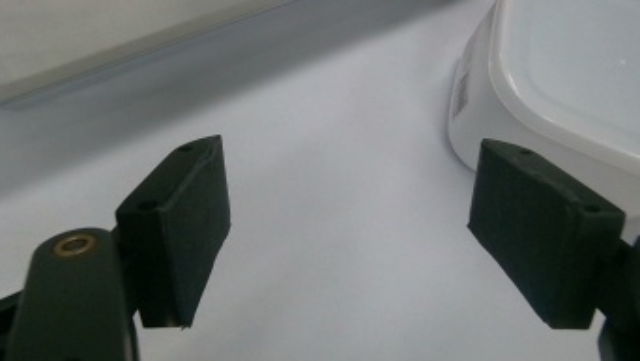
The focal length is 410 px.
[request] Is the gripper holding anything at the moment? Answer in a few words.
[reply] No, it's empty.
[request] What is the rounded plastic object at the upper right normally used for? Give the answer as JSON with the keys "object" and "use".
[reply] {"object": "white plastic container", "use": "storing food or other items"}
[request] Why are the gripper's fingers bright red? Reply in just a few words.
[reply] They're black, not red.
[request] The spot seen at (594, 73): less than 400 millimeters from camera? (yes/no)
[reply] Yes
